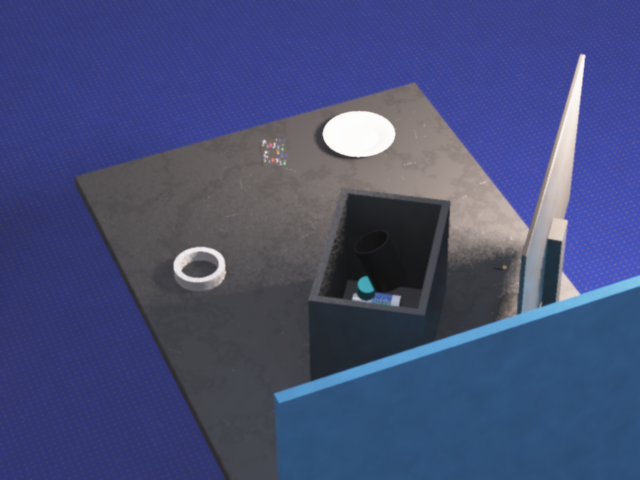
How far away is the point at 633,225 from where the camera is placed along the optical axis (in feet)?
15.050

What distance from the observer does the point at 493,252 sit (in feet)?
11.346

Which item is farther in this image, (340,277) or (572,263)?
(572,263)

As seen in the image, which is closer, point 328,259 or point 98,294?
point 328,259

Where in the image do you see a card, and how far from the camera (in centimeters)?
(274, 152), 369.1 centimeters

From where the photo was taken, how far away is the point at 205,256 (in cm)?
344.5

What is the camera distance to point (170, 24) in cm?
527.0

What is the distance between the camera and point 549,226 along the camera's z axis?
3.080m

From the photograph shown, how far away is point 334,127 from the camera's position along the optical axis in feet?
12.246

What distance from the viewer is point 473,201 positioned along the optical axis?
357.0 cm

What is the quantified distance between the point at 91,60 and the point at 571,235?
4.943 feet

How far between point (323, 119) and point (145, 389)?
84.1cm

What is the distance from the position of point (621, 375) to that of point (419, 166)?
943 mm

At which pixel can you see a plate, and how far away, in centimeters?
(358,133), 372.8 centimeters

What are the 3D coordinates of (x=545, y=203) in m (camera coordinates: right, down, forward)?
(0.369, -0.060, 2.934)

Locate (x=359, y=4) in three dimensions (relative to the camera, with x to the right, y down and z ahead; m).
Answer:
(0.117, -0.701, 5.333)

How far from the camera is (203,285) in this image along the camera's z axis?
3.380 m

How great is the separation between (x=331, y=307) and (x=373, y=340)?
0.099 metres

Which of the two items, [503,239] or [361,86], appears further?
[361,86]
